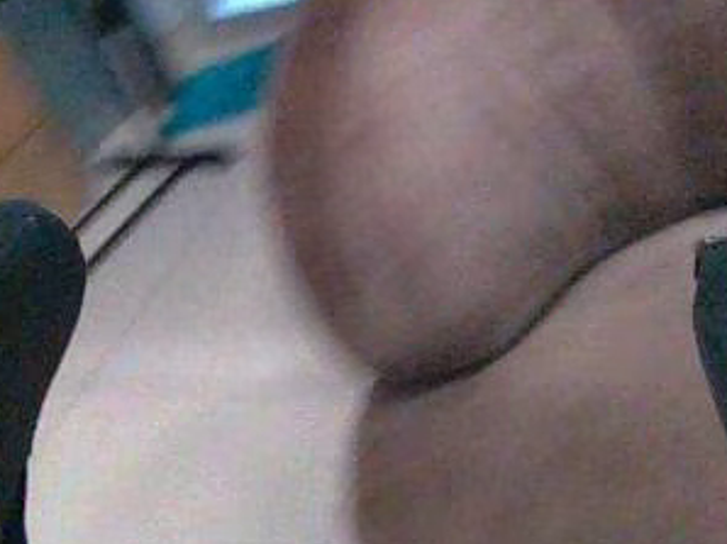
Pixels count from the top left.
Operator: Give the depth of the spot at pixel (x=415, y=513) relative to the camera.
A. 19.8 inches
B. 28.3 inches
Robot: B. 28.3 inches
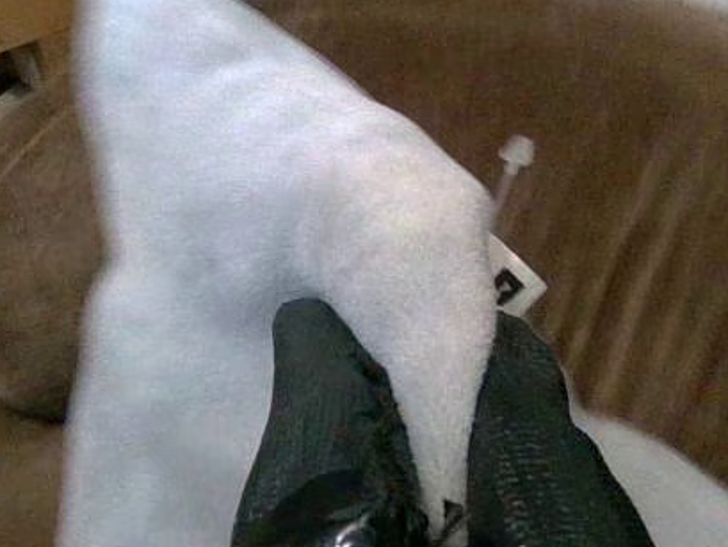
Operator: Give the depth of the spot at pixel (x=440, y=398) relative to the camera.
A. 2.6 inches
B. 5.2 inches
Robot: A. 2.6 inches
